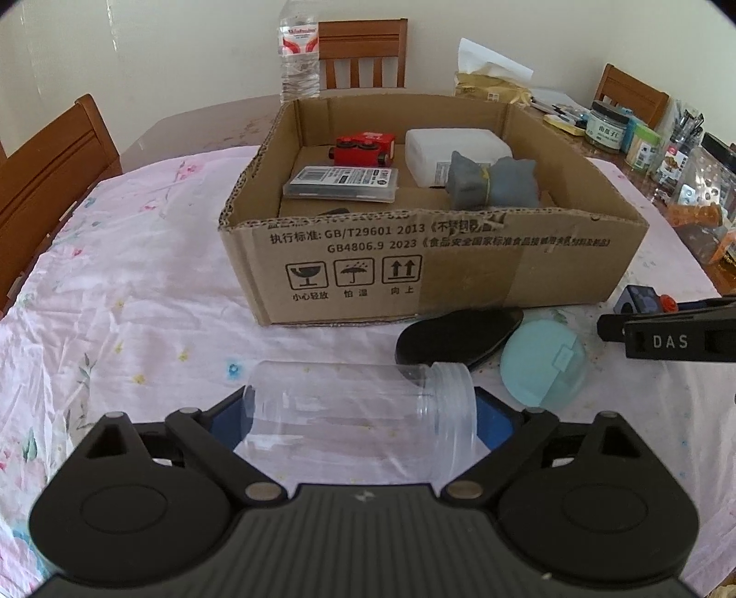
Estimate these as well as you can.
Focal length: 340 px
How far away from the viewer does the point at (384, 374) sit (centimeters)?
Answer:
15.0 centimeters
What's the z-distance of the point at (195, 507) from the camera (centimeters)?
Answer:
5.0 centimeters
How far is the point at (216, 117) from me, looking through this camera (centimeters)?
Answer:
49.8 centimeters
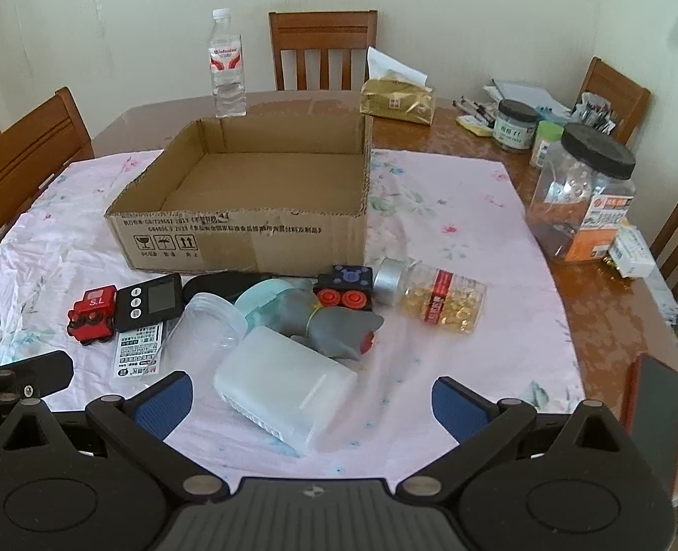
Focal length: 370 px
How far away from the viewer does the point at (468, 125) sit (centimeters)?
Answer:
62.0 centimeters
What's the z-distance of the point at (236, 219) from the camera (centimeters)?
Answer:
30.4 centimeters
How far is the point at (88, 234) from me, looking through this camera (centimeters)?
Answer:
40.1 centimeters
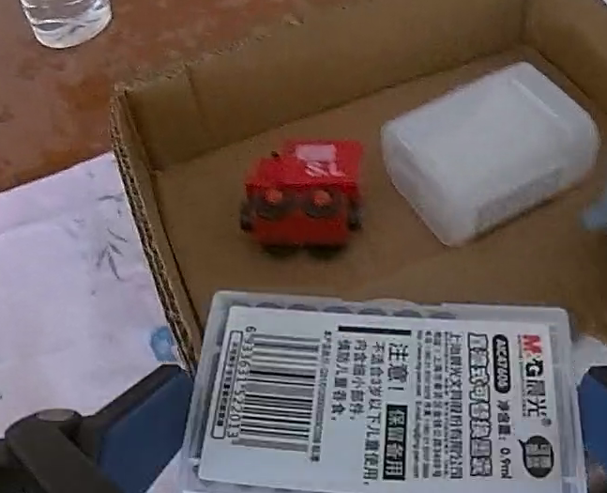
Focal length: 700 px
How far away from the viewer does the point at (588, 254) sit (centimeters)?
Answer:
30.0 centimeters
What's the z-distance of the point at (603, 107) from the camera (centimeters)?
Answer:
35.6 centimeters
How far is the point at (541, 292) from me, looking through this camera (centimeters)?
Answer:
29.2 centimeters
